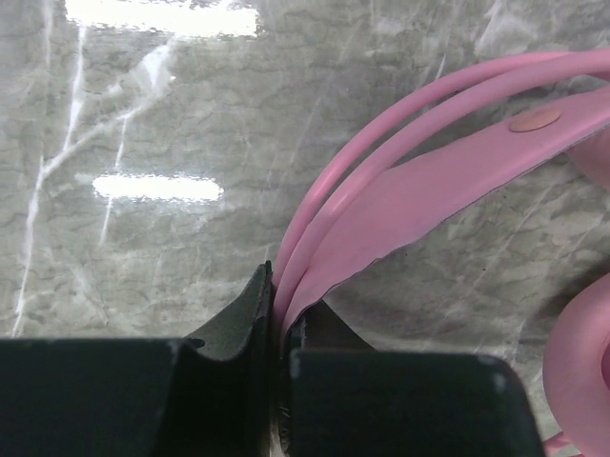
(1) How far is the point at 230,255 from where the picture was taken?
Solution: About 0.177 meters.
(2) Camera-to-point at 197,67 range?
Solution: About 0.145 meters.
(3) The point at 145,149 — depth?
Solution: About 0.155 meters.
(4) What distance separates the point at 125,342 from the camera?
Solution: About 0.036 meters.
